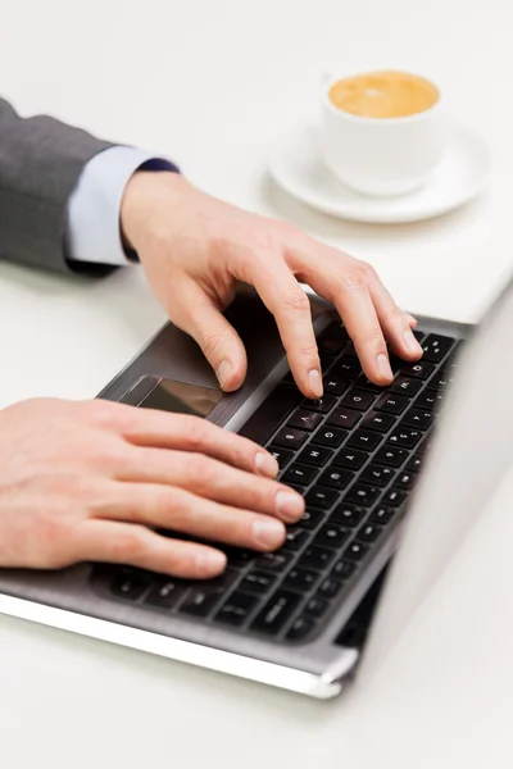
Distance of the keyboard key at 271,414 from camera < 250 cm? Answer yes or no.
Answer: Yes.
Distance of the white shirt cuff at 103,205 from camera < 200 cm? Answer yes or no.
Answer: Yes.
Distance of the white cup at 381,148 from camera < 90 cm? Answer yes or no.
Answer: No.
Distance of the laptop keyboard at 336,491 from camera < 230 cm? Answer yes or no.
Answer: Yes.
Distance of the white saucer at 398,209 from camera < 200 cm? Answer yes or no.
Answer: Yes.
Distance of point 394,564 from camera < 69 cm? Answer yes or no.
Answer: No.
